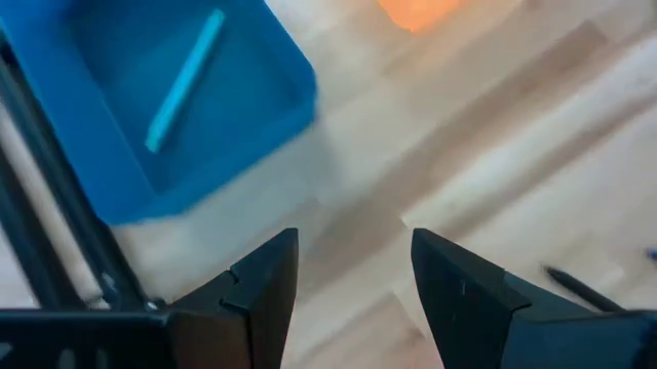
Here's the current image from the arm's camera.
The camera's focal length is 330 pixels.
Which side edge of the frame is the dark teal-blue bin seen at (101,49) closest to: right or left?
left

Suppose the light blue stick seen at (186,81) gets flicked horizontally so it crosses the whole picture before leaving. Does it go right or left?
right

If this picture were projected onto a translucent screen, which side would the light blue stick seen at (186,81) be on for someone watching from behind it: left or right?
right

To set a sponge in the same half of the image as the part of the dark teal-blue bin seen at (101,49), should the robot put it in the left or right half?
left

